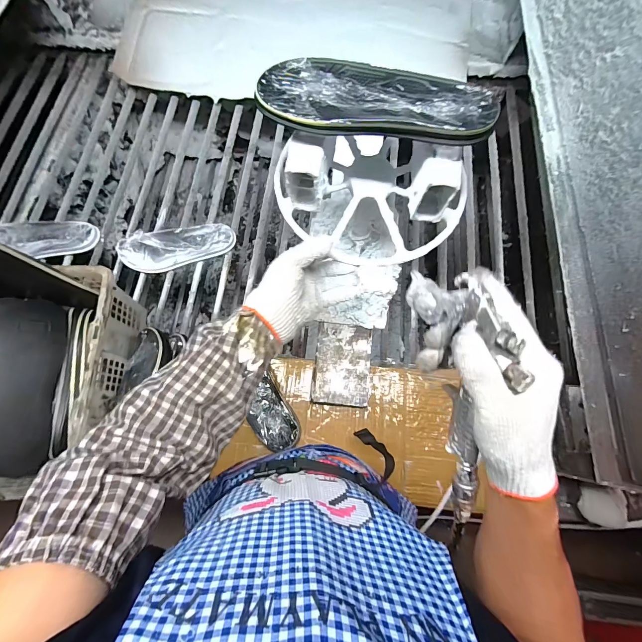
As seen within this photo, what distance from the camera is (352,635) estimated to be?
0.183 m

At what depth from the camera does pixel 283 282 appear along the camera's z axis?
0.375m

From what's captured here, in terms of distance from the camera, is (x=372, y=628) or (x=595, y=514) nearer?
(x=372, y=628)

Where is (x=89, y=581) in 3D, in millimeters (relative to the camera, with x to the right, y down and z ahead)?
(-148, 166, 202)

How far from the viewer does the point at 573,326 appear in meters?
0.525

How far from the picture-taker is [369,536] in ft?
0.944

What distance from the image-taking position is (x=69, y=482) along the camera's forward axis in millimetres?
246

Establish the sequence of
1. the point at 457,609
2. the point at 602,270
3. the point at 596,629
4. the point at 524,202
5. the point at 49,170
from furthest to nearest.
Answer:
the point at 596,629, the point at 49,170, the point at 524,202, the point at 602,270, the point at 457,609

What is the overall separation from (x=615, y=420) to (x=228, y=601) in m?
0.564

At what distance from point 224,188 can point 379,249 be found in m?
0.860

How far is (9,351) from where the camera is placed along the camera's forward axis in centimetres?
50.2

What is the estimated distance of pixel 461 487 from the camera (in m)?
0.301

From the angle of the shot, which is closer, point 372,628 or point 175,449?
point 372,628

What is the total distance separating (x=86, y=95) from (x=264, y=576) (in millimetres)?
1328

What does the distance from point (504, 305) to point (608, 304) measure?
0.383 metres

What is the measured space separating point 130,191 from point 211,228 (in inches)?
21.33

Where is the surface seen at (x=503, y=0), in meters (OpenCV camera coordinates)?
(0.523, -0.920, 0.910)

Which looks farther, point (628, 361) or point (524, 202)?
point (524, 202)

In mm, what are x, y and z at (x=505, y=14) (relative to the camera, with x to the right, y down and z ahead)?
(522, -866, 895)

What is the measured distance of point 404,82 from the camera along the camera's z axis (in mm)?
368

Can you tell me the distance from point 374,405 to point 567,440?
0.346m

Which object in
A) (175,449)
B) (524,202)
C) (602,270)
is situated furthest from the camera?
(524,202)

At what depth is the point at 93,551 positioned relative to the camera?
21.3 centimetres
